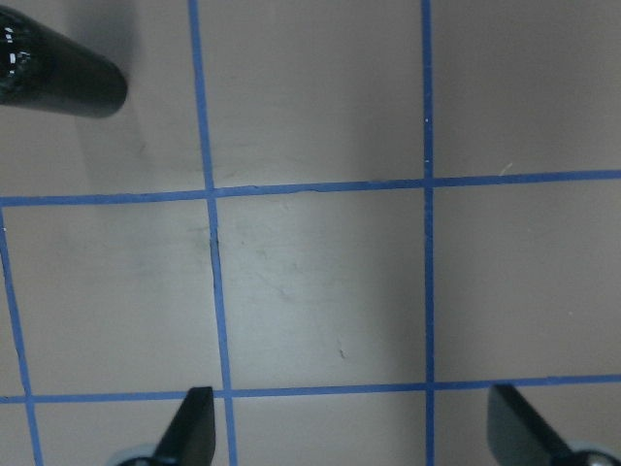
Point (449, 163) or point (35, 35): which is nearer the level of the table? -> point (449, 163)
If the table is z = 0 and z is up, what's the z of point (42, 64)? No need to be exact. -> around 14 cm
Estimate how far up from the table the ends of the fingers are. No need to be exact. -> around 35 cm
